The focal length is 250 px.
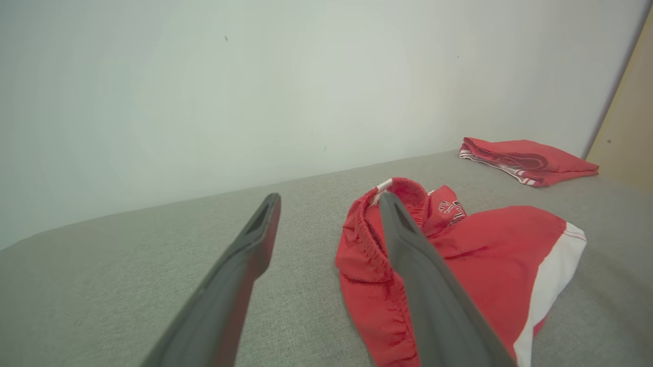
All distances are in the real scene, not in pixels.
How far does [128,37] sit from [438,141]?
0.779 metres

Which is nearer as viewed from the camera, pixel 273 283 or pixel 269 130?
pixel 273 283

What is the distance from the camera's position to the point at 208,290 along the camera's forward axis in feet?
0.212

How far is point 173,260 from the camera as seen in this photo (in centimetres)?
28.0

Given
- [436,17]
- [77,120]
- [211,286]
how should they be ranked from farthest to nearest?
1. [436,17]
2. [77,120]
3. [211,286]

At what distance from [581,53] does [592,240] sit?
91.0 cm

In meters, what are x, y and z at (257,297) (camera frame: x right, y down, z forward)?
(-0.067, 0.100, 0.234)

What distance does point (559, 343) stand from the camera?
200 millimetres

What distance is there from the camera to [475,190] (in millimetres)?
394

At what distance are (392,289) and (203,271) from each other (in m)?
0.196

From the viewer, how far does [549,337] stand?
20.4cm

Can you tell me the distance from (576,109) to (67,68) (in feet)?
4.939

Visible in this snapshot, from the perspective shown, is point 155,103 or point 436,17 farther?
point 436,17

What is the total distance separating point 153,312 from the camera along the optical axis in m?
0.223

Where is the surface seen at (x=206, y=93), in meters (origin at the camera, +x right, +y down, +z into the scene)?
(-0.245, -0.204, 0.492)

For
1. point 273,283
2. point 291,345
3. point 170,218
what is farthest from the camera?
point 170,218

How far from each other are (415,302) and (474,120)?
0.854 metres

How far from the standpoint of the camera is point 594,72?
2.792ft

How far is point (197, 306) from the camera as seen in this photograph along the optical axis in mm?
60

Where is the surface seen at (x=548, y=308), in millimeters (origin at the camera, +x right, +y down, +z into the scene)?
(206, 107, 220)

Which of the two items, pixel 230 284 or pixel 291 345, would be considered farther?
pixel 291 345

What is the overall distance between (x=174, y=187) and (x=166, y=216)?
0.696ft

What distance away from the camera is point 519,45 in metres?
0.695
